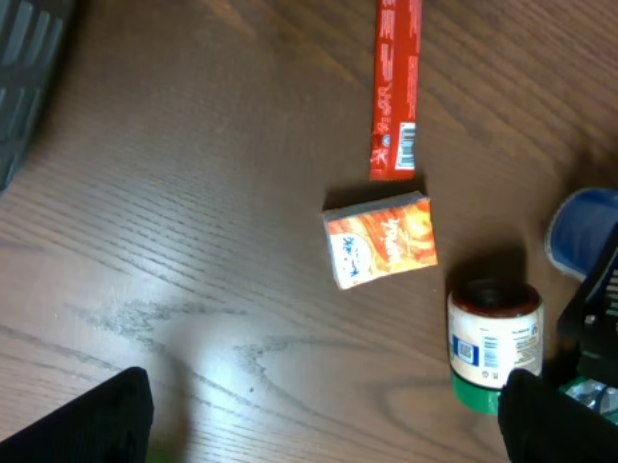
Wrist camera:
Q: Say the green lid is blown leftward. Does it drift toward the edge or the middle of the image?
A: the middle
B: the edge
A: A: the middle
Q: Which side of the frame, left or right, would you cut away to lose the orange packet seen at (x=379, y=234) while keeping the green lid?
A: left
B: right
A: A: left
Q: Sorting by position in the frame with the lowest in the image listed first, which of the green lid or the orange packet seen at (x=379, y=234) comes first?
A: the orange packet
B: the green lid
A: B: the green lid
